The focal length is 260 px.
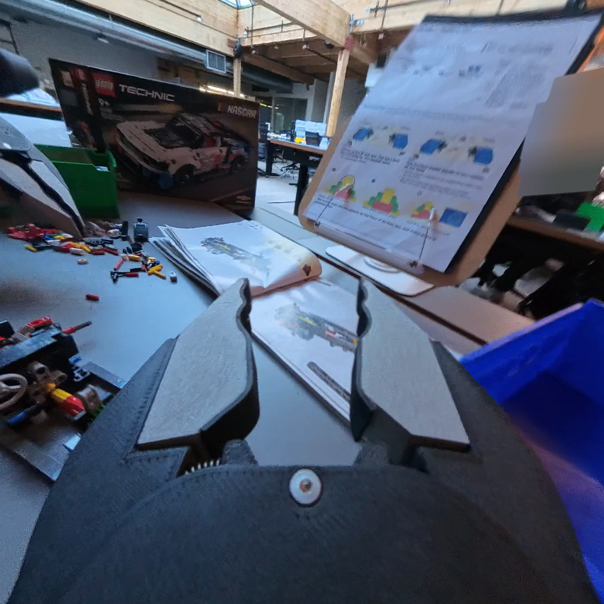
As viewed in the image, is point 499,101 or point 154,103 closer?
point 499,101

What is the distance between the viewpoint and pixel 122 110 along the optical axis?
652 millimetres

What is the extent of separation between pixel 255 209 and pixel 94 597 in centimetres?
84.1

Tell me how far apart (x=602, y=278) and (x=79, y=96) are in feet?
7.35

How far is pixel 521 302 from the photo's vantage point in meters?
1.87

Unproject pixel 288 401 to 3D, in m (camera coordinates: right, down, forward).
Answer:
(-0.013, 0.093, 0.246)

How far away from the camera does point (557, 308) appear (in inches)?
64.45

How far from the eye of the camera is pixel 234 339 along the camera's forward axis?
0.302ft

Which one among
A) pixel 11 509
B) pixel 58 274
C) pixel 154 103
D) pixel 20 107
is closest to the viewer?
pixel 11 509

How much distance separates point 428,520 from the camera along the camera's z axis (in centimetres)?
4.5

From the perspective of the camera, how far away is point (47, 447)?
0.600 ft

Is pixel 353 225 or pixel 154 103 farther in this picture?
pixel 154 103

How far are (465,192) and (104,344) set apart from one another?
0.51 m

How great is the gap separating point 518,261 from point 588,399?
180.6cm

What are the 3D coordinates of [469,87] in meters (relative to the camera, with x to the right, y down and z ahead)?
(0.268, -0.344, 0.426)

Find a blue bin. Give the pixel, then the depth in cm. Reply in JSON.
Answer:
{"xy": [551, 382], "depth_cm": 32.7}

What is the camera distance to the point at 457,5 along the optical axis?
4683mm

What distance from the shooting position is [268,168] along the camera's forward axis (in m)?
4.89
